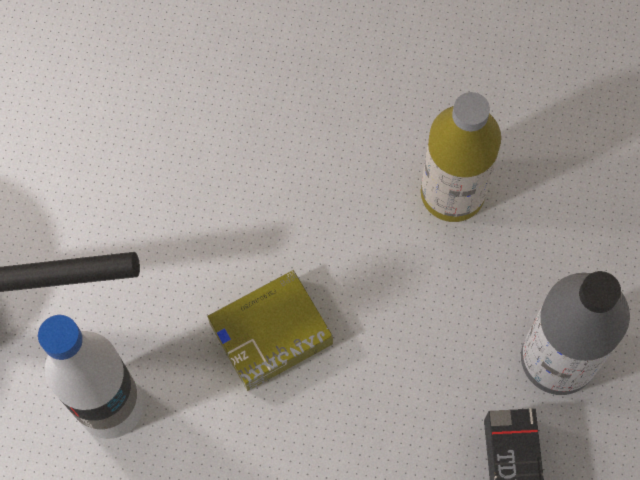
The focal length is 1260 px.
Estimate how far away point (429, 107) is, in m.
1.25
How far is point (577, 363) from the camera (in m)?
1.04
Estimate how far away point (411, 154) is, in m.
1.23
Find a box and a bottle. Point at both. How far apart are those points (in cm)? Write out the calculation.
Box: at (270, 330), depth ≈ 113.7 cm
Bottle: at (575, 332), depth ≈ 100.1 cm
Offset across the image ≈ 24.8 cm
Depth offset = 113.7 − 100.1 = 13.6 cm
Distance = √(offset across the image² + depth offset²) = √(24.8² + 13.6²) = 28.3 cm
